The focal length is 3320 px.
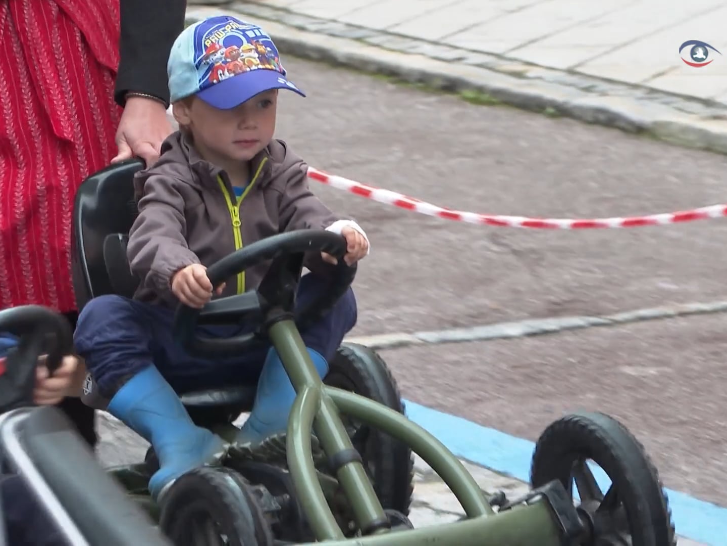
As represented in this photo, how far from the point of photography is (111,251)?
7.38m

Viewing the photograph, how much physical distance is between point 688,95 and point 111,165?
1097 cm

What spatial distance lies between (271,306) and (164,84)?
890mm

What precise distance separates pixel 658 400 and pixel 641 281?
254 cm

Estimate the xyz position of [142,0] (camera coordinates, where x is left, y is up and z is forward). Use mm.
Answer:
(511, 630, 7673)

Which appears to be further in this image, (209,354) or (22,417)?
(209,354)

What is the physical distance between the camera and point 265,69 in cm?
716

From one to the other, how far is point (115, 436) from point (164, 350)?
8.95ft

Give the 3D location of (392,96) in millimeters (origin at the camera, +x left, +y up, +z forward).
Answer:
(-167, 1035, 19469)

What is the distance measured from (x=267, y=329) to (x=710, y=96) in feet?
37.5

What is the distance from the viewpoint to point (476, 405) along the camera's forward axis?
10593 mm

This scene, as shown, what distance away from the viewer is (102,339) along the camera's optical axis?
7083 mm

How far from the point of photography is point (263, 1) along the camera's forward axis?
948 inches

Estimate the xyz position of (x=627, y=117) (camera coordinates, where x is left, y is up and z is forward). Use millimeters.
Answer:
(-1404, 827, 17623)

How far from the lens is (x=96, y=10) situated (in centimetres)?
769

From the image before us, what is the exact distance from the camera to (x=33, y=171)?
24.6 ft

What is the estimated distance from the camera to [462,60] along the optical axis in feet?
66.1

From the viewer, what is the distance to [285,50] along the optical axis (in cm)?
2169

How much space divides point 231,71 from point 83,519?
2.56 meters

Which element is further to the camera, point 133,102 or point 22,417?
point 133,102

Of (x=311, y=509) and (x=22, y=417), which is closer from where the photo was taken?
(x=22, y=417)

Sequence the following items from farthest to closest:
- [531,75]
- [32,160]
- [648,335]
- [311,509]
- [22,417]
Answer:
[531,75] → [648,335] → [32,160] → [311,509] → [22,417]

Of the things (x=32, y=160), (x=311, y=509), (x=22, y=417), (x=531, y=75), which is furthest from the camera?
(x=531, y=75)
